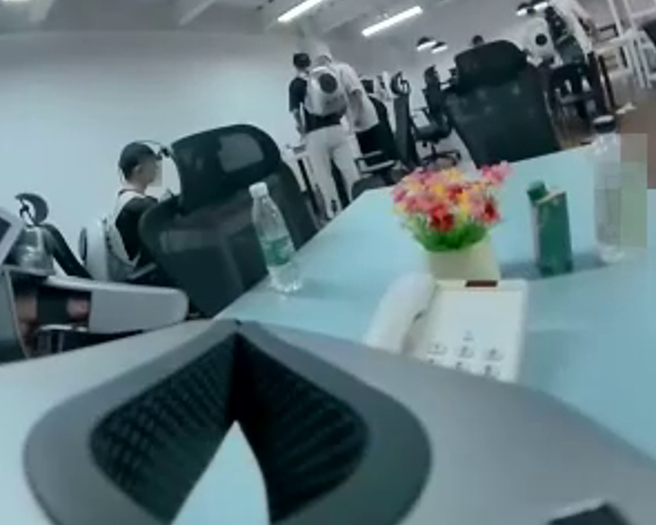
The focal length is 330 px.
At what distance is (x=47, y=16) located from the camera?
170.2 cm

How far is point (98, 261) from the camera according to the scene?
4.836ft

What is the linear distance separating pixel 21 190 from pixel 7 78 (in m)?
0.950

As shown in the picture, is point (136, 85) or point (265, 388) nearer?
point (265, 388)

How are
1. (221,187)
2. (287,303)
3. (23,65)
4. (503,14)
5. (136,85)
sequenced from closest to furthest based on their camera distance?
(287,303) < (221,187) < (23,65) < (136,85) < (503,14)

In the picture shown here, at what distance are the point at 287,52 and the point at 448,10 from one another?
2.578 meters

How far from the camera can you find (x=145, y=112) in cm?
261.9

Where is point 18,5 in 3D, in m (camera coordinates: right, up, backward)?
(-2.557, 1.994, -1.464)

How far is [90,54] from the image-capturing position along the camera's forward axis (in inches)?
82.46

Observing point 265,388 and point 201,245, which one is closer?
point 265,388

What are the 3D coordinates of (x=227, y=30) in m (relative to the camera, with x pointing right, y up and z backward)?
(-1.146, 2.811, -3.307)

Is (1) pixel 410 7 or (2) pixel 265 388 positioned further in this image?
(1) pixel 410 7

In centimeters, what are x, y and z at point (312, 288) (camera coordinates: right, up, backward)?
(-3.0, -5.1, -69.3)

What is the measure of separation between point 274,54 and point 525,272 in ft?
14.862

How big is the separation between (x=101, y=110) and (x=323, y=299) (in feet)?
9.429

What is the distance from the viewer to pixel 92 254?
1.471 m

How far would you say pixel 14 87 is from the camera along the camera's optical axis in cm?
165.5

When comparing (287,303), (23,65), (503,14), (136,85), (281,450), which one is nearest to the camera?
(281,450)

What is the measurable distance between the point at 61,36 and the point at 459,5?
5291 mm

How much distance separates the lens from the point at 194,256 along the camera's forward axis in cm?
67.4

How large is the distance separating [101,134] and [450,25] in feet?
16.377

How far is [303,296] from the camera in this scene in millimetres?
671

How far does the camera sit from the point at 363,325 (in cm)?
53.9
